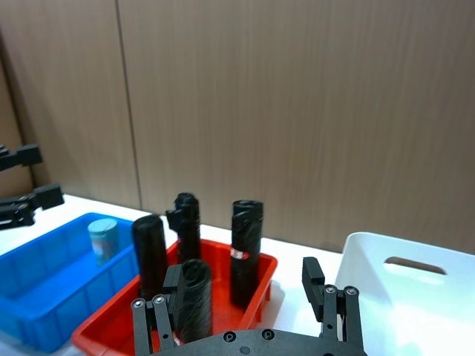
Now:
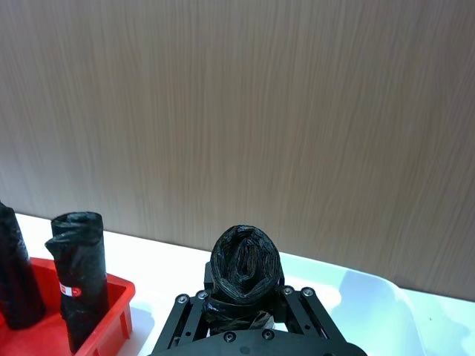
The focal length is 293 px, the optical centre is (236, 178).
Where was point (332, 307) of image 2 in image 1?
[438, 285]
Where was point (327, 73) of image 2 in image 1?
[426, 102]
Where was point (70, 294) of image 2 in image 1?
[241, 257]
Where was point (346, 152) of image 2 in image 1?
[441, 163]
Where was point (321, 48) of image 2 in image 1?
[421, 84]
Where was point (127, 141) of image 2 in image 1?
[254, 156]
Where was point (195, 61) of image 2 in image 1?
[317, 96]
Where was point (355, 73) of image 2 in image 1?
[449, 101]
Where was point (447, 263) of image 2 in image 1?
out of view
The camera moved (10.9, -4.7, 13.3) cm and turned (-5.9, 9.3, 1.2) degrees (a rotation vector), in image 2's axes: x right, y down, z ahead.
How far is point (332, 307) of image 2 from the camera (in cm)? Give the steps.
In image 1: (438, 285)
Lens distortion: small
With the camera's turn undone = (438, 285) rotated by (5.9, -9.3, -1.2) degrees = (371, 241)
Parallax in y = 241 - 307 = -66 px
Pixels from centre = 241 - 178 = 63 px
Depth = (focal length * move down - pixels from centre * move ahead) / parallax = (293 * (-4.7) - 63 * 13.3) / (-66) = (-1377.1 - 837.9) / (-66) = -2215 / (-66) = 33.6 cm
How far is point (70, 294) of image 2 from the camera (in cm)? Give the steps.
In image 1: (241, 257)
Lens distortion: small
With the camera's turn undone = (241, 257) rotated by (5.9, -9.3, -1.2) degrees = (195, 226)
Parallax in x = 195 - 70 = 125 px
Pixels from centre = 195 - 236 = -41 px
Depth = (focal length * move right - pixels from centre * move ahead) / parallax = (293 * 10.9 - (-41) * 13.3) / 125 = (3193.7 - (-545.3)) / 125 = 3739 / 125 = 29.9 cm
